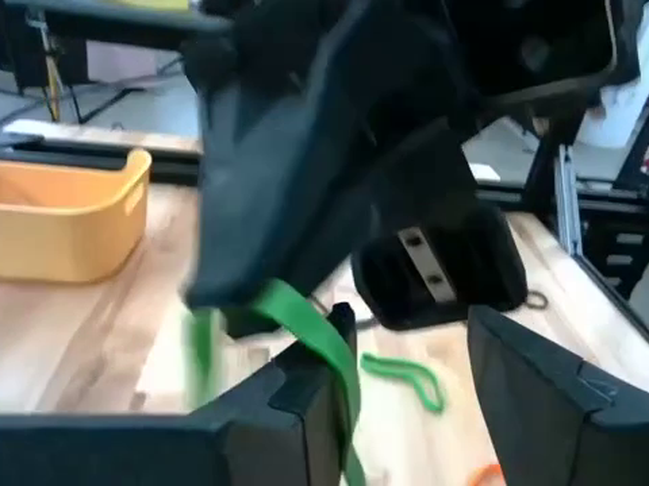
In this image, is the orange basket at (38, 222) less than 200 millimeters from the tips of the fingers?
A. Yes B. No
B
